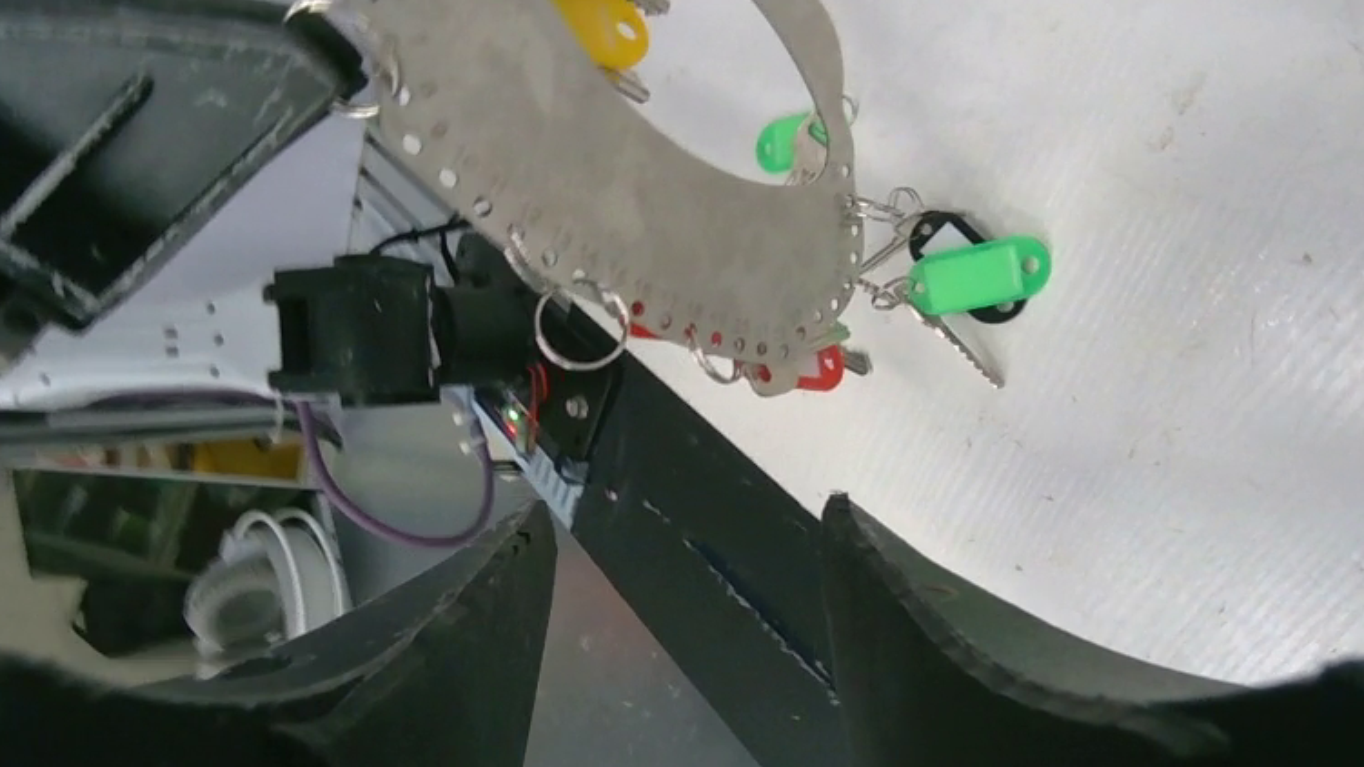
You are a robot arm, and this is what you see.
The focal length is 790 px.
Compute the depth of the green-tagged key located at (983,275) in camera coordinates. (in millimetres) 271 mm.
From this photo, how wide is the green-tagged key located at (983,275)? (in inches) 0.8 in.
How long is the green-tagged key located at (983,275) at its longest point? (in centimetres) 4.7 cm.
